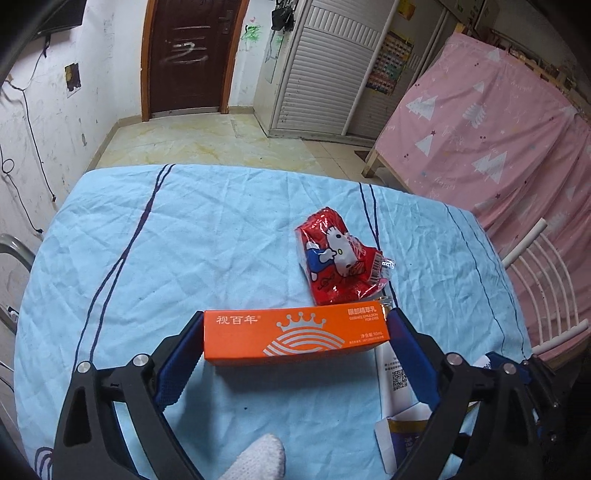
> Quick one: depth of the light blue tablecloth near (185,240)?
[A] 23.1 cm
[B] 14.8 cm
B
> Quick one: depth of the orange carton near (296,338)?
[A] 9.4 cm
[B] 19.6 cm
A
> Quick one: depth of the red cartoon snack wrapper near (334,258)?
[A] 13.8 cm
[B] 95.5 cm
[C] 50.2 cm
[D] 26.4 cm
A
> Quick one: depth of the white tube near (393,376)?
[A] 7.8 cm
[B] 11.7 cm
B
> Quick one: depth of the spot at pixel (120,129)?
[A] 64.0 cm
[B] 144.5 cm
[C] 217.1 cm
[D] 96.1 cm
B
> Quick one: depth of the spot at pixel (143,114)?
[A] 549.8 cm
[B] 289.5 cm
[C] 152.4 cm
[D] 80.3 cm
C
> Please give distance of the red cartoon snack wrapper near (334,258) from the spot at pixel (274,168).
[A] 235.6 cm
[B] 149.9 cm
[C] 370.5 cm
[D] 582.5 cm
B
